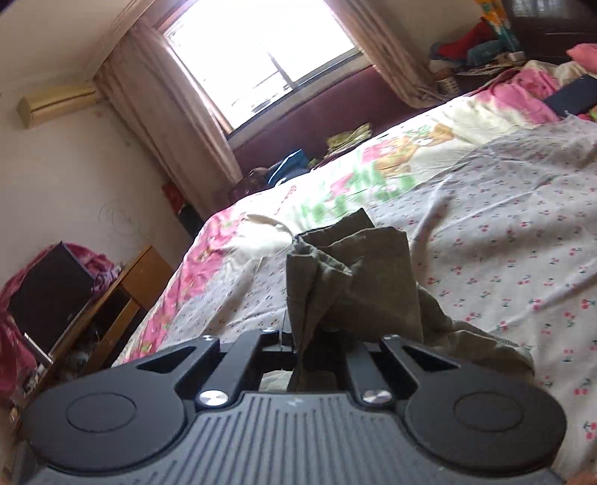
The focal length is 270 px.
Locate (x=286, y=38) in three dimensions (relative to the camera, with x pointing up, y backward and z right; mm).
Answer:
(1801, -1860, -73)

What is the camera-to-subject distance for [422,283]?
13.61 inches

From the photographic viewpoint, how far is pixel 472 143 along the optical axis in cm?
50.1

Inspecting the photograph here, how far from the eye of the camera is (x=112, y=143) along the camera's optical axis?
6.602 ft

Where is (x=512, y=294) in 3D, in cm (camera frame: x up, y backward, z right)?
(-4.9, -23.9, 24.6)

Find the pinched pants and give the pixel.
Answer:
(350, 276)

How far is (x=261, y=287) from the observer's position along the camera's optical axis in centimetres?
59.9

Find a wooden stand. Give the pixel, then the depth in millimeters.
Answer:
[123, 298], 1280 millimeters

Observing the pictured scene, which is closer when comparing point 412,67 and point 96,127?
point 412,67

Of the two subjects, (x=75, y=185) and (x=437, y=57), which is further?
(x=75, y=185)

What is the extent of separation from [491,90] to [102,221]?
2463 mm

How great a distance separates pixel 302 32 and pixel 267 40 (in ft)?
1.02

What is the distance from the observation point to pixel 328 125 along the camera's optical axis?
1946 millimetres

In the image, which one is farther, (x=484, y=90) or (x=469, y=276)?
(x=484, y=90)

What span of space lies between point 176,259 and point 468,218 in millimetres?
2362

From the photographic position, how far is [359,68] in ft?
5.71

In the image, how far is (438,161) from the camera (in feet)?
1.81

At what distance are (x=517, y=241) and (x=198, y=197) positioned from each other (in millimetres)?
2435

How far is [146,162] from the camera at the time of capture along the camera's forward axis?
2.33 m
